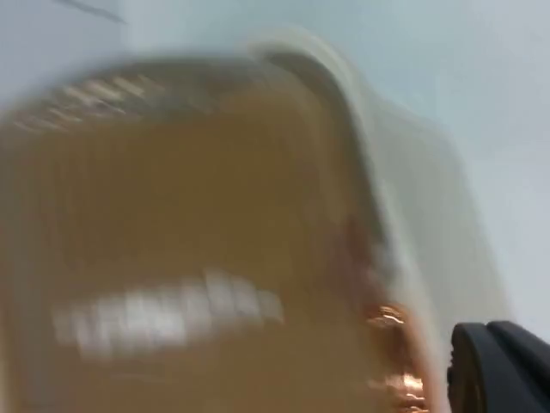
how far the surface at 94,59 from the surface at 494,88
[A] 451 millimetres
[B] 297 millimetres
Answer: [A] 451 millimetres
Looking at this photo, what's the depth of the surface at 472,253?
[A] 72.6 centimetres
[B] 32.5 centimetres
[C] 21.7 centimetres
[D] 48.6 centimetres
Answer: [B] 32.5 centimetres
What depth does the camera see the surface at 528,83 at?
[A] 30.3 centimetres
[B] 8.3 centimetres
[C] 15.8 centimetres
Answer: [A] 30.3 centimetres
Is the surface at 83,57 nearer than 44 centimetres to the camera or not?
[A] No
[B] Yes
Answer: [A] No
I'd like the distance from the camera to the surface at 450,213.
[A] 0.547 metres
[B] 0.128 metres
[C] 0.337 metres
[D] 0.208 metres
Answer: [C] 0.337 metres
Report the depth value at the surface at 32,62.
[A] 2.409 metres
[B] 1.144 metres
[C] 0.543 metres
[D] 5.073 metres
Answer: [C] 0.543 metres
